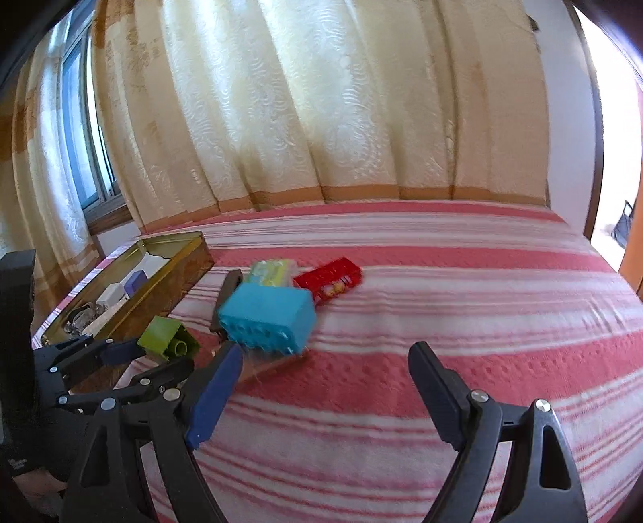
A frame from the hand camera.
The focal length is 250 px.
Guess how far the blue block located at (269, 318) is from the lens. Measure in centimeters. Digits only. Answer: 16.2
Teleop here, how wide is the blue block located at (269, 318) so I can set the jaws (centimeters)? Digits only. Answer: 4.8
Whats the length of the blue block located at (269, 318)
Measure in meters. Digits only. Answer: 0.074
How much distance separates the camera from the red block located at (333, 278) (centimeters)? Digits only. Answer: 23.9
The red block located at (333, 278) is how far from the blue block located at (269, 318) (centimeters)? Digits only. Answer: 9.4
